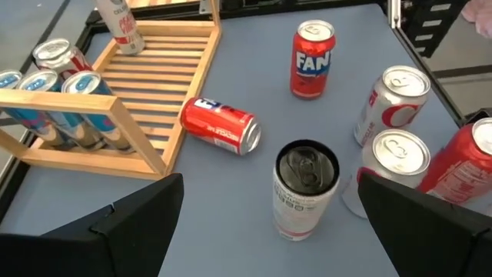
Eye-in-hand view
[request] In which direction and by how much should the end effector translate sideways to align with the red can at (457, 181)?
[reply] right by 23.1 cm
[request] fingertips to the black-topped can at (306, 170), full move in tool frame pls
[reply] right by 4.0 cm, down by 4.4 cm, forward by 10.0 cm
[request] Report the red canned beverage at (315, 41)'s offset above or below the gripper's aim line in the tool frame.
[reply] up by 6.7 cm
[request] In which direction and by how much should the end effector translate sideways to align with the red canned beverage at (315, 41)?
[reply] right by 8.9 cm
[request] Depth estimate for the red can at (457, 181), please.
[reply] approximately 28.4 cm
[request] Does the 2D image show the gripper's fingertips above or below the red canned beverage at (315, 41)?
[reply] below
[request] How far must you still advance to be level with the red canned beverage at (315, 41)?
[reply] approximately 30.4 cm
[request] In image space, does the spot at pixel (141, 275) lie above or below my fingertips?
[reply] below
